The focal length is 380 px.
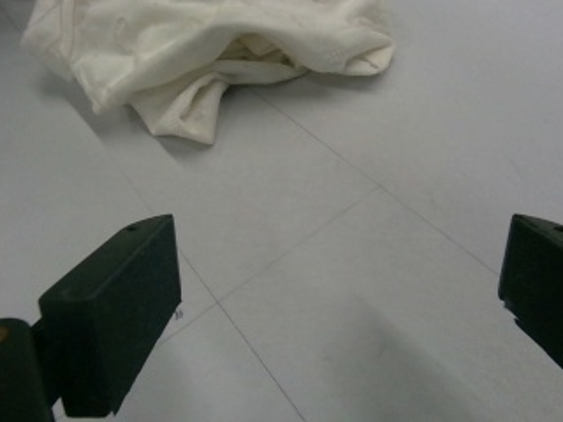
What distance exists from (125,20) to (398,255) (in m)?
0.19

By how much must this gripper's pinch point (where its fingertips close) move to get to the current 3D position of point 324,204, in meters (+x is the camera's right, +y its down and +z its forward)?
(0.005, -0.009, 0.071)

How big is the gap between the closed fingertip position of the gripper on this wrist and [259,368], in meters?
0.06

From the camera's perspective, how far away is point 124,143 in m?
0.23

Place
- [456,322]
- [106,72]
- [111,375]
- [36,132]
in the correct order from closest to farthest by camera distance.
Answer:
[111,375] < [456,322] < [106,72] < [36,132]

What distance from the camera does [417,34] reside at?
26.5 cm

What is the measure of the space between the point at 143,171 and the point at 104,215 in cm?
3.1

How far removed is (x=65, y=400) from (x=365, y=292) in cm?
11.2

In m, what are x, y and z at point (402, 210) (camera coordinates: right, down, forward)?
(0.056, 0.000, 0.176)

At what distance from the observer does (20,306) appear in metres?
0.17

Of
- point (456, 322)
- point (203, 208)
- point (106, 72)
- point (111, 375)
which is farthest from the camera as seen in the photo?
point (106, 72)

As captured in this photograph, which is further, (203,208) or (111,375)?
(203,208)

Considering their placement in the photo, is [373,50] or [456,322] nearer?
[456,322]

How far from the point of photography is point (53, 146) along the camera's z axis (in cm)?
23.1

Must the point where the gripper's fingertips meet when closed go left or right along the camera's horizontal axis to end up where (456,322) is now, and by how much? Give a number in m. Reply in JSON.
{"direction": "right", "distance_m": 0.051}

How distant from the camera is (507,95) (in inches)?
8.52

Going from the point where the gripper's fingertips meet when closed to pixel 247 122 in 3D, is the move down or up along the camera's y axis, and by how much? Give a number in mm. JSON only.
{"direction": "up", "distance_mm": 58}

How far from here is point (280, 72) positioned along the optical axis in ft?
0.76

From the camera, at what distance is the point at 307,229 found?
0.17 metres

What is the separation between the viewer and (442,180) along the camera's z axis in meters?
0.18

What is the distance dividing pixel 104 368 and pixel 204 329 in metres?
0.09

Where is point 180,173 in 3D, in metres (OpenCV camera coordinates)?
(-0.053, -0.020, 0.206)

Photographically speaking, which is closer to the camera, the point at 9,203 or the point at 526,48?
the point at 9,203

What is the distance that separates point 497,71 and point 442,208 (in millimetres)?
120

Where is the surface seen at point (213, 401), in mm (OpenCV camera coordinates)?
(-24, 67, 136)

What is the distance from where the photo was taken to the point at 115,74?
0.688ft

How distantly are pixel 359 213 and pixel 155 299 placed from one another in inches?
4.52
